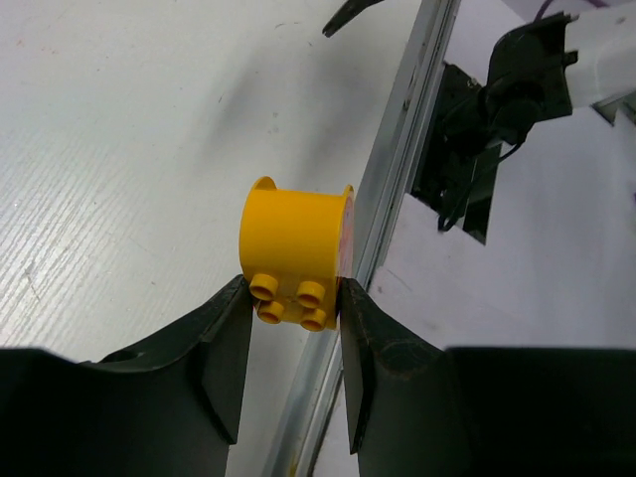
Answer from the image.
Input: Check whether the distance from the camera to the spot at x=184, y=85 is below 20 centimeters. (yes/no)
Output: no
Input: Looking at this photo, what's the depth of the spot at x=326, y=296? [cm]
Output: 13 centimeters
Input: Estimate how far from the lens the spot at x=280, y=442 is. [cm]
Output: 31 centimeters
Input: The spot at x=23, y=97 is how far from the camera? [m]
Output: 0.28 meters
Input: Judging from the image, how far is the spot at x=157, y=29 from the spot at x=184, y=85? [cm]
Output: 6 centimeters
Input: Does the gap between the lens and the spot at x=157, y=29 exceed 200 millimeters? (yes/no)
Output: yes
